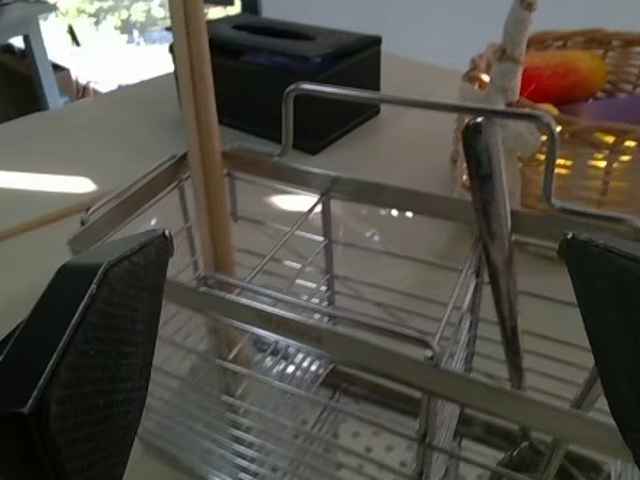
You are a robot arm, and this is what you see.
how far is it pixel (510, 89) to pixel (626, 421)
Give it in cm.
35.1 cm
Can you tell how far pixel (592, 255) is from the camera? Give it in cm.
9.7 cm
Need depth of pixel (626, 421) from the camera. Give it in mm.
87 mm
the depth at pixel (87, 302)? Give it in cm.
6.9 cm
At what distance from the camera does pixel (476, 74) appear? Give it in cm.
47.2 cm
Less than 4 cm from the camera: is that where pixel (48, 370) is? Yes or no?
No
